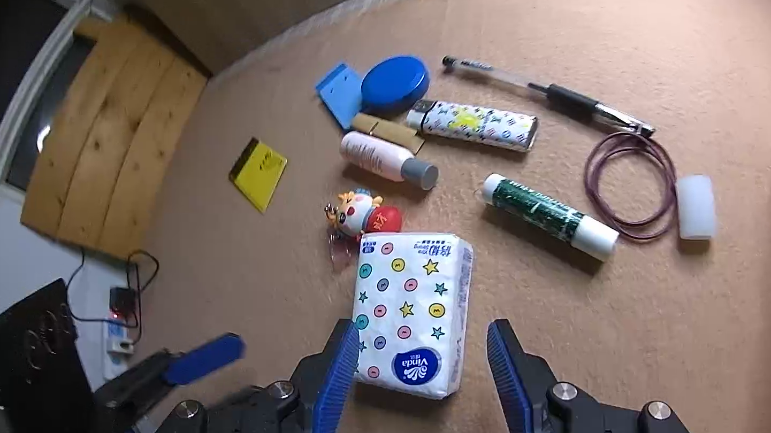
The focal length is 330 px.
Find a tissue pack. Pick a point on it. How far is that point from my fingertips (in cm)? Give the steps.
Where the fingertips would meet: at (424, 332), depth ~ 12.9 cm
Tissue pack: at (412, 315), depth ~ 14.3 cm
Forward = object depth - fingertip depth = 14.3 - 12.9 = 1.4 cm
Right of the fingertips ~ -0.5 cm
Down from the fingertips ~ -0.4 cm
Straight-line distance = sqrt(forward**2 + right**2 + down**2) = sqrt(1.4**2 + (-0.5)**2 + (-0.4)**2) = 1.5 cm
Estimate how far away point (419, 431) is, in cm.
15.5
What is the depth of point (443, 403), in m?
0.155
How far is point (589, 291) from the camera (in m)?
0.140
